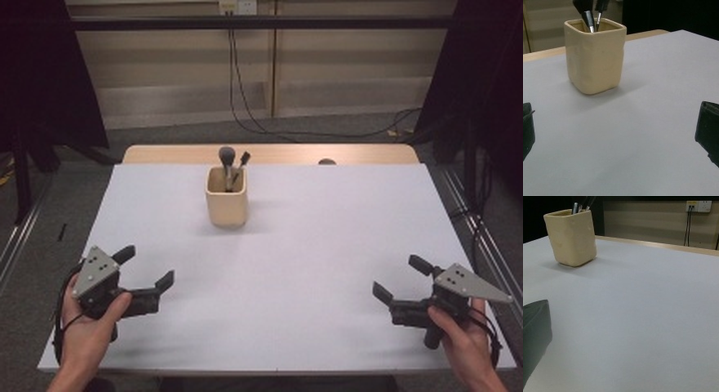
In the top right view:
> Compare the holder located at column 596, row 55 with the point at column 583, row 96: which one is closer to the camera?
a. the point at column 583, row 96 b. the holder located at column 596, row 55
b.
> How much extra depth does the point at column 583, row 117 have over the point at column 605, row 160?
a. 54 mm b. 26 mm
a.
> If I drew a straight line from the point at column 583, row 96 to the holder located at column 596, row 55, how long would it be?
a. 51 mm b. 79 mm
b.
